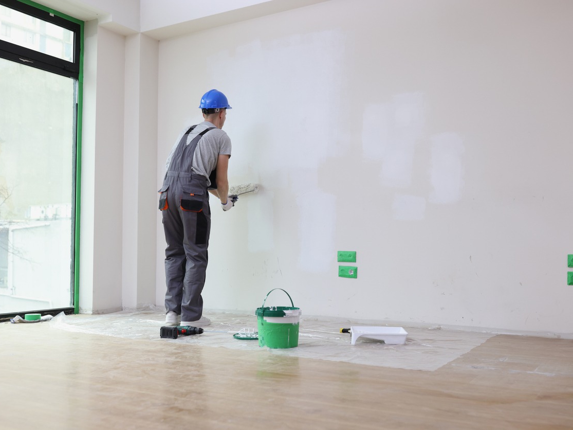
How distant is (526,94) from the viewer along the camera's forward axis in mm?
3245

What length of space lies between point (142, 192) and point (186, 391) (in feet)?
9.75

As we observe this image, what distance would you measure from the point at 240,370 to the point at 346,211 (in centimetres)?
182

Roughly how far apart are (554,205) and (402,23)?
156 cm

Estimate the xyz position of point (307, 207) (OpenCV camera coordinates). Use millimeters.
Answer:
(154, -54, 3955)

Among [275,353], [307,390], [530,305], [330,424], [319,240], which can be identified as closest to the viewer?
[330,424]

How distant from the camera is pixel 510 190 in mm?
3255

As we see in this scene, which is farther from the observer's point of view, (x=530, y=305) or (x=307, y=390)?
(x=530, y=305)

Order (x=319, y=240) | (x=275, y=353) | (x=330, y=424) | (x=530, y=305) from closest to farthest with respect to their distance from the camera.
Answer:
(x=330, y=424) < (x=275, y=353) < (x=530, y=305) < (x=319, y=240)

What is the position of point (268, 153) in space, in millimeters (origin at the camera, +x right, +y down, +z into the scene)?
(-137, -473, 4145)

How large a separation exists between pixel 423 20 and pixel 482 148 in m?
0.96

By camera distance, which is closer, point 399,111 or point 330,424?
point 330,424

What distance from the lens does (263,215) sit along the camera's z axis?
13.6 feet

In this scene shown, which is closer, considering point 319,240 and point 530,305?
point 530,305

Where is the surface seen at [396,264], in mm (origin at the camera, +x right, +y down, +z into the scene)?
(731, 329, 3590)

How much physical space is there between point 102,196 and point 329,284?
6.61 ft

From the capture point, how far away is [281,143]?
13.4ft

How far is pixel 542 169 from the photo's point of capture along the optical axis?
3.18m

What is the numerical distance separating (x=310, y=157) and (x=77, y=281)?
2.14 metres

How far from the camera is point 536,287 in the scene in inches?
124

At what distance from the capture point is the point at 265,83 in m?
4.20

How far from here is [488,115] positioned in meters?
3.34

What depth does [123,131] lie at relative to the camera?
4.68 meters
